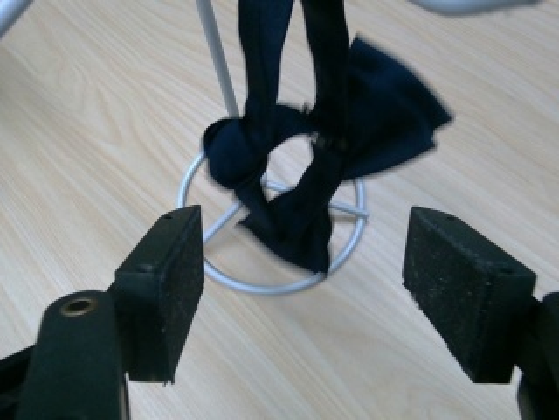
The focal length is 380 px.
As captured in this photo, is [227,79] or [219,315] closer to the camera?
[227,79]

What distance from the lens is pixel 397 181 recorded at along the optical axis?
0.275m

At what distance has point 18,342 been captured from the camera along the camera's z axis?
9.79 inches

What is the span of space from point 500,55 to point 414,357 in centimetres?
25.2

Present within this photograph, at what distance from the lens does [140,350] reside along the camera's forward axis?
7.0cm

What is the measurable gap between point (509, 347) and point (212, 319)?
19.8 cm

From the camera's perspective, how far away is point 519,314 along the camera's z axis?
2.77 inches

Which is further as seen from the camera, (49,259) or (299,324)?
(49,259)

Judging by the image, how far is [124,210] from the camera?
28.2 cm

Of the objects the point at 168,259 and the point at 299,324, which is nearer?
the point at 168,259

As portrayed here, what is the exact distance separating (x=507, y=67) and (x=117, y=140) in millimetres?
322

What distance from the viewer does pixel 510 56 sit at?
1.022 ft

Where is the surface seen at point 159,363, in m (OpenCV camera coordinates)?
(-0.022, 0.029, 0.071)

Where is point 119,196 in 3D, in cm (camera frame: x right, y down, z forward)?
(-12.2, -1.0, 28.7)

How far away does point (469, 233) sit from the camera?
0.277ft

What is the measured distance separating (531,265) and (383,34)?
0.718 feet

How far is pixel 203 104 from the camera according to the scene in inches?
12.47
